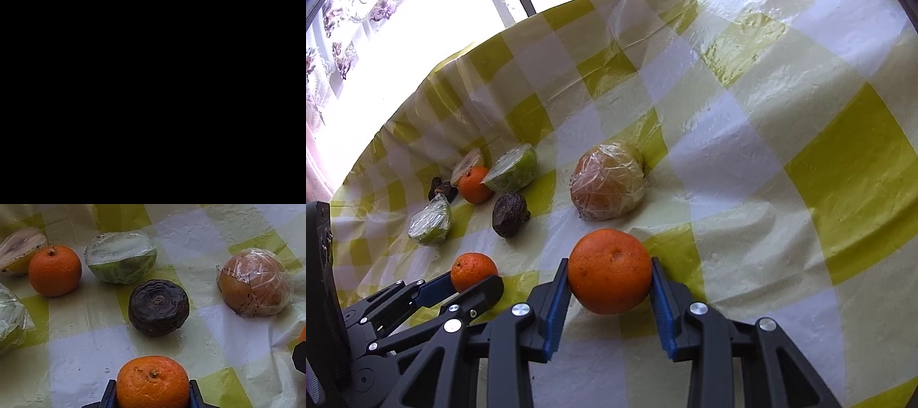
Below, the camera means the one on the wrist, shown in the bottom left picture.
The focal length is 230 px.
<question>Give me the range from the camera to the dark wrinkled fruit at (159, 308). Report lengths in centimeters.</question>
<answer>14.7</answer>
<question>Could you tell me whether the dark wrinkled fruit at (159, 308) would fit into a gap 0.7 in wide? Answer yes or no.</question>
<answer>no</answer>
